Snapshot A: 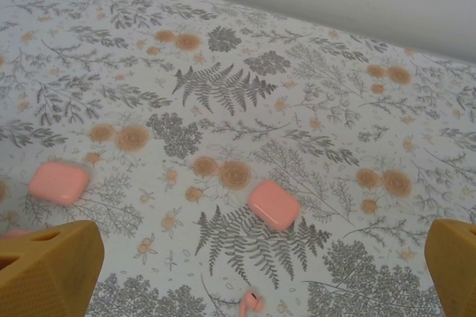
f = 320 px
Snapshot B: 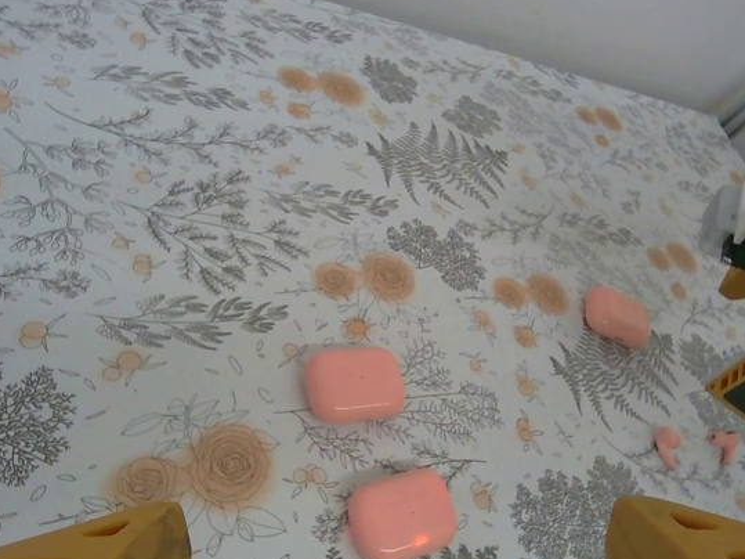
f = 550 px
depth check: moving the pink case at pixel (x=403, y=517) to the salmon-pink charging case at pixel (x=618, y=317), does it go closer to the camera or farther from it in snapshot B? farther
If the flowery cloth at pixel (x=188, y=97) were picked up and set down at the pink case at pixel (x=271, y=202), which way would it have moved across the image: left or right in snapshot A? right
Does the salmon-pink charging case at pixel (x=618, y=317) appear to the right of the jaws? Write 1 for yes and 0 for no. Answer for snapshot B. 1
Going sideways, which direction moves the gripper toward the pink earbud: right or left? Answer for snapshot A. left
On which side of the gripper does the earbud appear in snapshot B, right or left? right
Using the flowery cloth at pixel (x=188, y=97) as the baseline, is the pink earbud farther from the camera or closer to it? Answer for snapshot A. closer
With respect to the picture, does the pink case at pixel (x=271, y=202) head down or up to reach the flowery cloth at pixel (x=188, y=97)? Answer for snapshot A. up
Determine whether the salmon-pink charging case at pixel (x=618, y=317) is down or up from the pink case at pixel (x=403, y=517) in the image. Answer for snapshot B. up
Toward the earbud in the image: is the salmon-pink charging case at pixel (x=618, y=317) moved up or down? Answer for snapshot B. down
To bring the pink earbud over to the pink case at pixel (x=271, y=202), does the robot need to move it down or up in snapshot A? up
